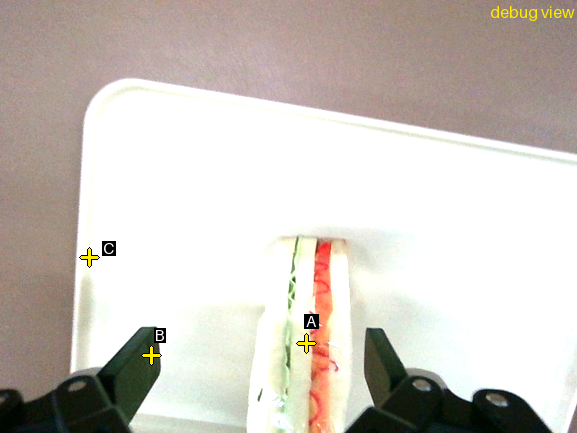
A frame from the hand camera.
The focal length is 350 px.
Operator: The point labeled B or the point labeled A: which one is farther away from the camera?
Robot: The point labeled A
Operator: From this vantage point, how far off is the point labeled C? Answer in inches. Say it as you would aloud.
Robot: Ten inches
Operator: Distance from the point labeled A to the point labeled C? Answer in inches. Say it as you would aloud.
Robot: Seven inches
